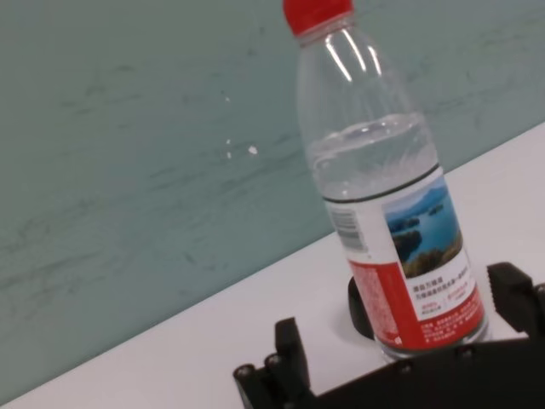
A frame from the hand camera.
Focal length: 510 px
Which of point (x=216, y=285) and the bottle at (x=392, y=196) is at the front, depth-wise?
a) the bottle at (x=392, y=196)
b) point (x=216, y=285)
a
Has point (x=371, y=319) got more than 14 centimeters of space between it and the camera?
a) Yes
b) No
a
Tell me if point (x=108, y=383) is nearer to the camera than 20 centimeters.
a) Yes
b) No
b
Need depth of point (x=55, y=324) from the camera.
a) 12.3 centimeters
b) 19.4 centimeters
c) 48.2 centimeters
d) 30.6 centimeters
c
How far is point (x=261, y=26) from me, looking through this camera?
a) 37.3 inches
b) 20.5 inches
b
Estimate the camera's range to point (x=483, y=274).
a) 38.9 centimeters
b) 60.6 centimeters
a
